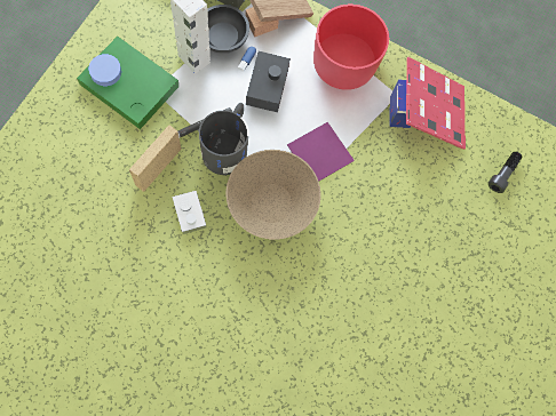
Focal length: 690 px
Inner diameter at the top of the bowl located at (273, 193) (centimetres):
14.8
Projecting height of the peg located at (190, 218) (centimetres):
1.3
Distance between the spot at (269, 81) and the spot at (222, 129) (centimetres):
11.8
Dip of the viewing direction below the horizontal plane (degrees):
72
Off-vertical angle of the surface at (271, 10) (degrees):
64
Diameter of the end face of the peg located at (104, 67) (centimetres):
5.3
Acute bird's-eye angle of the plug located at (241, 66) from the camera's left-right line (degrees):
64
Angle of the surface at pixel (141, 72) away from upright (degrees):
90
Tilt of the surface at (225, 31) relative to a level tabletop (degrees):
0
